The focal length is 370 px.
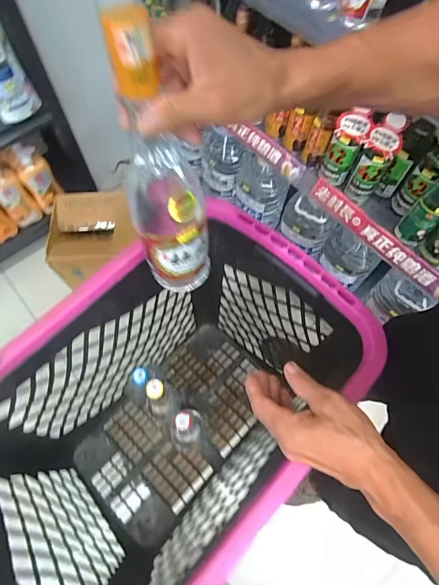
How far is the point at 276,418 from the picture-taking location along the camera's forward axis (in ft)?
1.125

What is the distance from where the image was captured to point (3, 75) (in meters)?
0.831

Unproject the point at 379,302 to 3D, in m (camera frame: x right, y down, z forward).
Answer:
(0.411, 0.023, 0.971)

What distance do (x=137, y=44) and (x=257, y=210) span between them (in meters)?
0.925

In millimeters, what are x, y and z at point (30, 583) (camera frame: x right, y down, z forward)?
(-230, 353, 461)

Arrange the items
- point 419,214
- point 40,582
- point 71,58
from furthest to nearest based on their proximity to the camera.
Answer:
point 71,58, point 419,214, point 40,582

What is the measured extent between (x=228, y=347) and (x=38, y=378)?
0.505 meters

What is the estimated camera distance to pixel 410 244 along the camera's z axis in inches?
32.19

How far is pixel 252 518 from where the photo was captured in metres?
0.430

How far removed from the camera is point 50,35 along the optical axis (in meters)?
1.234

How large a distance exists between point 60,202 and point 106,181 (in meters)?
0.367

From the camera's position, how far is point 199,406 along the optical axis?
0.914 meters

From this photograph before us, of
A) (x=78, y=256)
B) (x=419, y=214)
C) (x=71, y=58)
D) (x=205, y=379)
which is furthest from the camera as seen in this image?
(x=71, y=58)

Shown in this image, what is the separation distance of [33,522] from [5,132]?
3.001 feet

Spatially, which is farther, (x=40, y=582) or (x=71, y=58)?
(x=71, y=58)

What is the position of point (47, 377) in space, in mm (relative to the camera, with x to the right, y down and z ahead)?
(-267, 130, 573)

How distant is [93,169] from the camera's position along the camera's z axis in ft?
4.575

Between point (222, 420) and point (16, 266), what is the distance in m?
0.949

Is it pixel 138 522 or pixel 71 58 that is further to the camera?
pixel 71 58

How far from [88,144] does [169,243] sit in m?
1.210

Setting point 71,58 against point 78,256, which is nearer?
point 78,256

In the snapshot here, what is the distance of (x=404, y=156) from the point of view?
76.7 cm

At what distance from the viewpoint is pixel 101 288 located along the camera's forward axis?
53.1cm
